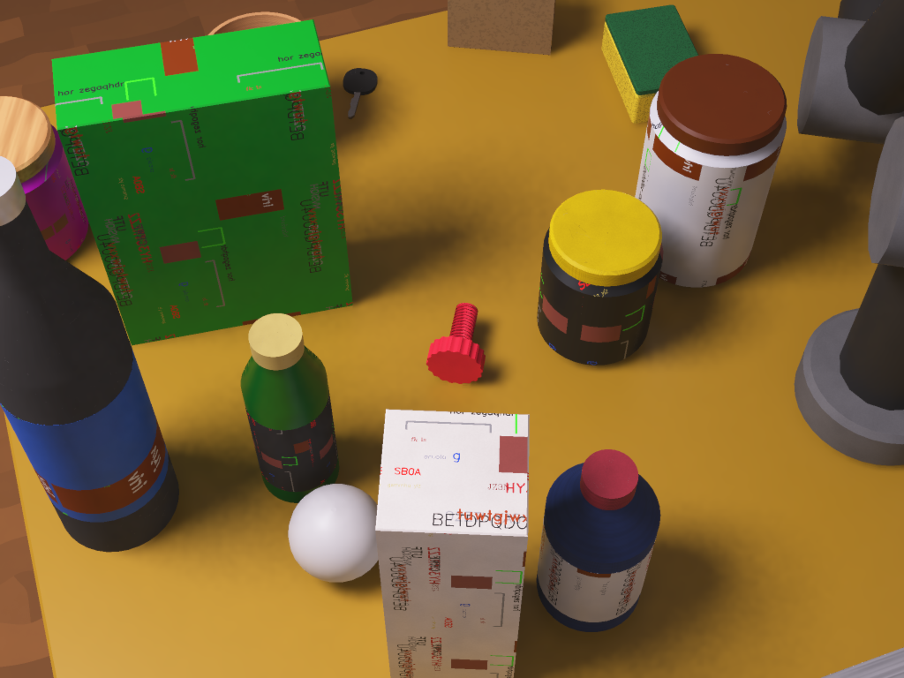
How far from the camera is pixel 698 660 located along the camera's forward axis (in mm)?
776

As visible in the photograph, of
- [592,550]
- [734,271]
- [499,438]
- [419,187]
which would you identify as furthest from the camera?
[419,187]

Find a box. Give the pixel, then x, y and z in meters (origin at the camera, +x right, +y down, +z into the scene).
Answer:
(453,541), at (0.001, 0.096, 0.620)

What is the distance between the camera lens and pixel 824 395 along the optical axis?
842 millimetres

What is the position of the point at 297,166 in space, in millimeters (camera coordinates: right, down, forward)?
(-94, -106, 803)

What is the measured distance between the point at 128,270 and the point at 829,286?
0.488 metres

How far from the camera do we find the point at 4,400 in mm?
687

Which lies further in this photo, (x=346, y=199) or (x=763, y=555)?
(x=346, y=199)

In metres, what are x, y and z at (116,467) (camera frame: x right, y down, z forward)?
(-0.191, 0.073, 0.744)

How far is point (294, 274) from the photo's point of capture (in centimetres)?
88.5

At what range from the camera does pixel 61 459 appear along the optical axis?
72.4 centimetres

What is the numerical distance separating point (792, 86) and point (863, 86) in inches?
7.59

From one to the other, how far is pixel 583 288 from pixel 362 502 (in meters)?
0.196

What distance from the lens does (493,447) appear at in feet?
2.100

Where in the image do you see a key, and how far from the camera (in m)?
(358, 86), 1.052 m

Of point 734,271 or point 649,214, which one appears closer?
point 649,214

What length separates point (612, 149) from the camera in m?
1.016

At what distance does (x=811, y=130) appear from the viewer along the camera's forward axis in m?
0.917

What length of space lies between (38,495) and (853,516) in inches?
20.48
